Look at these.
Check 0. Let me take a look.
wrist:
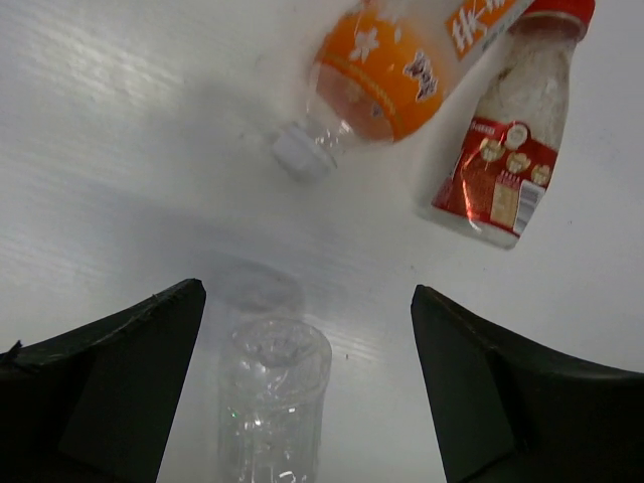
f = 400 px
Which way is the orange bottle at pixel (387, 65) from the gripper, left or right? right
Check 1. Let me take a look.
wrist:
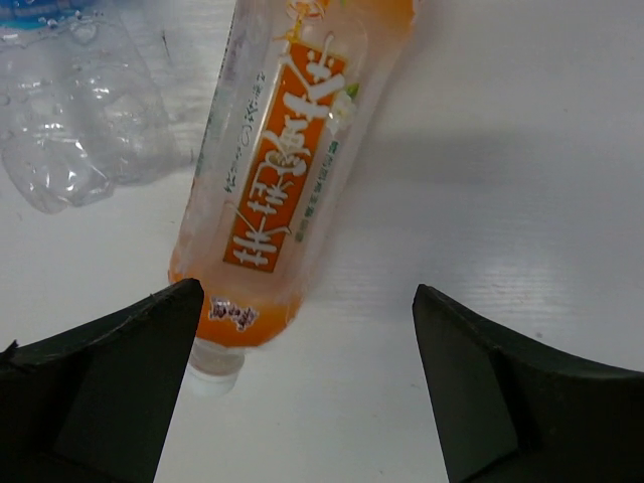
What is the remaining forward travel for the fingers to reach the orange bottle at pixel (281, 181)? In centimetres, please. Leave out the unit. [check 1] 2.5
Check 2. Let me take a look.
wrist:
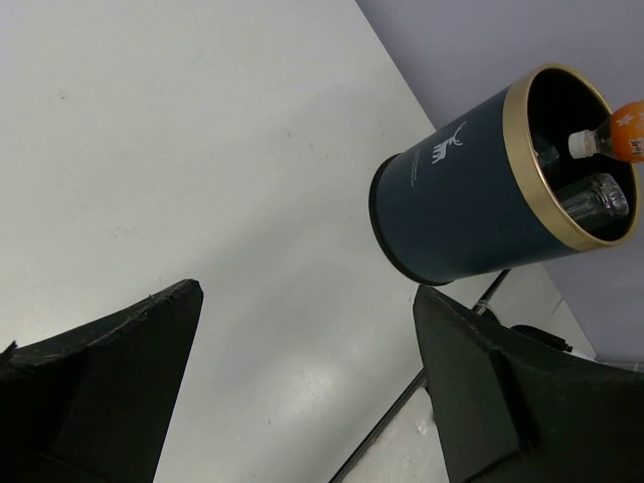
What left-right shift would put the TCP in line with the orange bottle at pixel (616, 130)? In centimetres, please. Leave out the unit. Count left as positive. -31.2
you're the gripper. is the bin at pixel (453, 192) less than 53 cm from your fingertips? Yes.
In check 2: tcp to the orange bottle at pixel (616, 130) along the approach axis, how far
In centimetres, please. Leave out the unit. 27.4
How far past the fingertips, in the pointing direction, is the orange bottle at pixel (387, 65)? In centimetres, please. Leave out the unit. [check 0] 7.9
